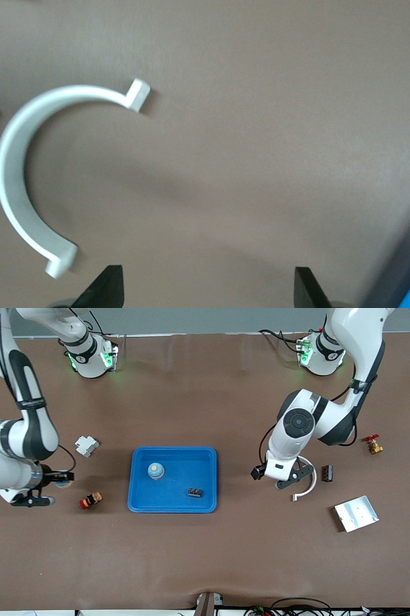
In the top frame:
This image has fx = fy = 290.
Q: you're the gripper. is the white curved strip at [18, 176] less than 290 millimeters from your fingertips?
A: yes
